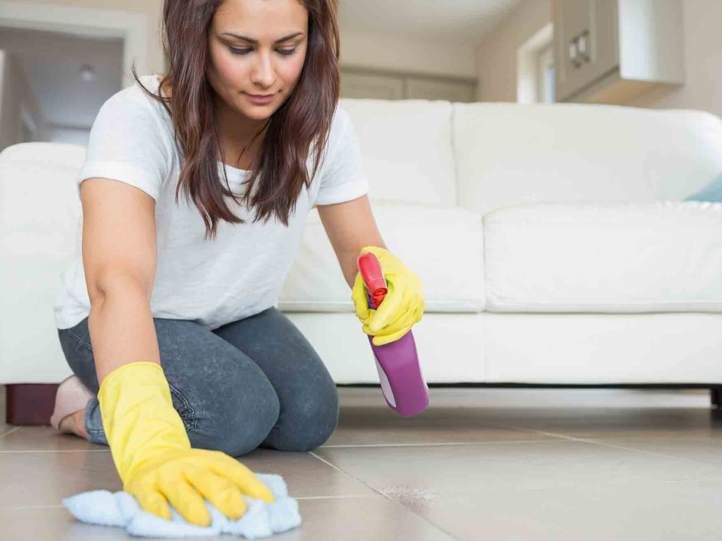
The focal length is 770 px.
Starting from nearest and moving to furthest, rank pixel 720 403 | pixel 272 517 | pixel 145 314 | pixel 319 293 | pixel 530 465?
pixel 272 517 < pixel 145 314 < pixel 530 465 < pixel 319 293 < pixel 720 403

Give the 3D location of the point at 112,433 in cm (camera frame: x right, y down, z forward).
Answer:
(-23, 15, 73)

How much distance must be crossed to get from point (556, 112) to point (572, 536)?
191cm

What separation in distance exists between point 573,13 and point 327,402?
121 inches

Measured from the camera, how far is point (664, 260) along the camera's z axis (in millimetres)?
1497

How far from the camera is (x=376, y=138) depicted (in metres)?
2.23

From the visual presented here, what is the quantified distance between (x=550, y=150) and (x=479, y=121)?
0.24 metres

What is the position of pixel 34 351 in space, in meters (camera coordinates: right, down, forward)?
(-0.63, 0.16, 1.52)

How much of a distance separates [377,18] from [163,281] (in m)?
4.98

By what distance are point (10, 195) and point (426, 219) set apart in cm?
81

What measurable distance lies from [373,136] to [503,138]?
396mm

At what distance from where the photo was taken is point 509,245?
4.97 feet

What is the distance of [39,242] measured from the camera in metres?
1.53

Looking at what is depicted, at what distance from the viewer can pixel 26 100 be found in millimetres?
7484

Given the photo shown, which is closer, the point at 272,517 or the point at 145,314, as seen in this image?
the point at 272,517

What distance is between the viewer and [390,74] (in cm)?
599

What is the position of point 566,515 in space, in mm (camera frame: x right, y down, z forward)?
(186, 222, 693)

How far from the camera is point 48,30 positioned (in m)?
4.10

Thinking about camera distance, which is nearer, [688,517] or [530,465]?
[688,517]

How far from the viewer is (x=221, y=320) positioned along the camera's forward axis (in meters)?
1.25

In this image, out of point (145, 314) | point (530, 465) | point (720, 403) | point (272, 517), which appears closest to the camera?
point (272, 517)

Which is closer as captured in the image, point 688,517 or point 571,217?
point 688,517

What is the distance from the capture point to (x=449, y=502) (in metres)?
0.75
